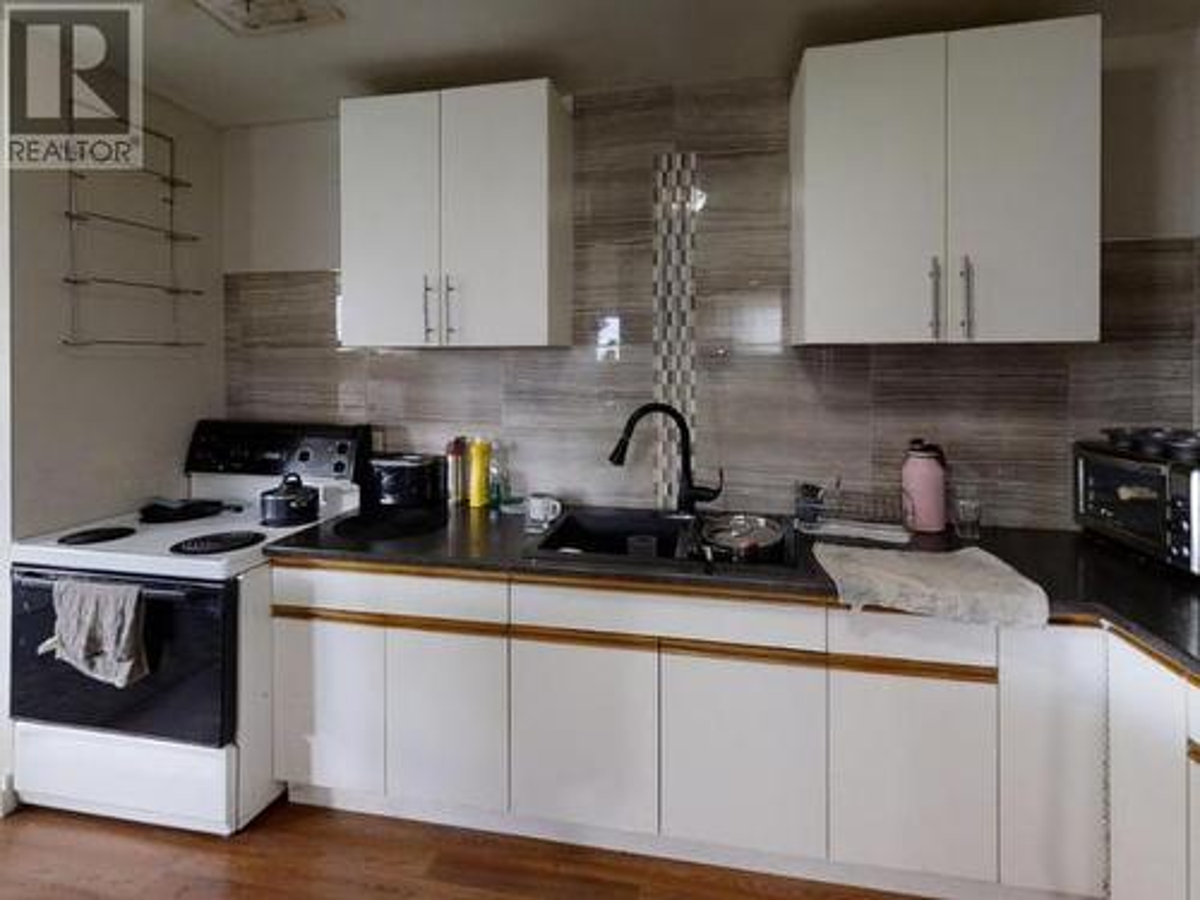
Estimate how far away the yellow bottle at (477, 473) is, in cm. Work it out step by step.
Edges: (479, 438), (478, 508)
Real span parallel to the image plane ≈ 23.9 cm
Span in pixels = √((479 − 478)² + (508 − 438)²) = 70 px
Focal length ≈ 710 px
Depth = focal length × real span / span in pixels = 710 × 23.9 / 70 = 242.4 cm
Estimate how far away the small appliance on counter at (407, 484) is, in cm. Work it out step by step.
Edges: (369, 480), (445, 480)
Real span parallel to the image plane ≈ 25.9 cm
Span in pixels = 445 − 369 = 76 px
Depth = focal length × real span / span in pixels = 710 × 25.9 / 76 = 242.0 cm
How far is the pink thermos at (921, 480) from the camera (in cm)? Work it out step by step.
Edges: (923, 439), (925, 534)
Real span parallel to the image plane ≈ 27.6 cm
Span in pixels = √((925 − 923)² + (534 − 439)²) = 95 px
Depth = focal length × real span / span in pixels = 710 × 27.6 / 95 = 206.3 cm
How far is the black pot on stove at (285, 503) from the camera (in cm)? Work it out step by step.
Edges: (259, 500), (319, 500)
Real span parallel to the image plane ≈ 19.0 cm
Span in pixels = 319 − 259 = 60 px
Depth = focal length × real span / span in pixels = 710 × 19.0 / 60 = 224.8 cm
